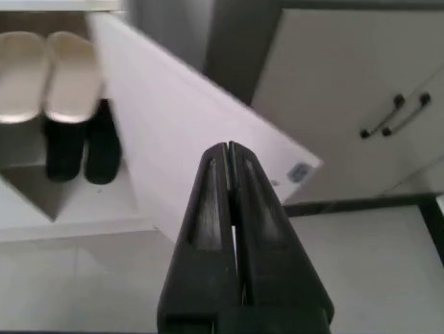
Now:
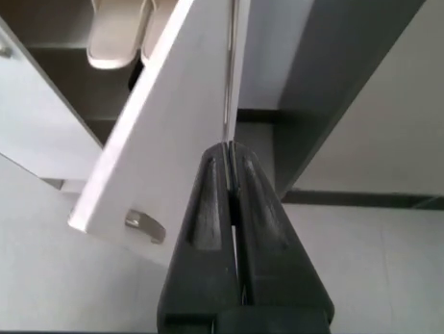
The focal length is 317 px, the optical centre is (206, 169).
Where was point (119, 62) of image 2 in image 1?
[24, 116]
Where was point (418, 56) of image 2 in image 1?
[275, 98]
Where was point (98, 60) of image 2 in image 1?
[2, 115]
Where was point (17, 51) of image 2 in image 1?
out of view
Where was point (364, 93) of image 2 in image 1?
hidden
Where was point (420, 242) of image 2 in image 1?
[330, 242]
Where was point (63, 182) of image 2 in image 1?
out of view
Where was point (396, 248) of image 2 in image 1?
[312, 251]
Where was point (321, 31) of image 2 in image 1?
[213, 74]
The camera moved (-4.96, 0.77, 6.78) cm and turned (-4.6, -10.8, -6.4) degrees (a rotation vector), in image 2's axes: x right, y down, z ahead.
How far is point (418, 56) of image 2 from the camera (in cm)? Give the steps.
Same point in image 1: (275, 98)
Lens distortion: small
Without the rotation = (275, 98) rotated by (4.6, 10.8, 6.4) degrees = (353, 78)
Parallax in x = 353 - 418 = -65 px
Pixels from centre = 353 - 206 = 147 px
Depth = (focal length * move right - pixels from centre * move ahead) / parallax = (317 * (-4.96) - 147 * 6.78) / (-65) = (-1572.32 - 996.66) / (-65) = -2568.98 / (-65) = 39.5 cm
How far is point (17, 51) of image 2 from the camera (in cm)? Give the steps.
Same point in image 1: out of view, so can't triangulate
Depth: about 42.3 cm
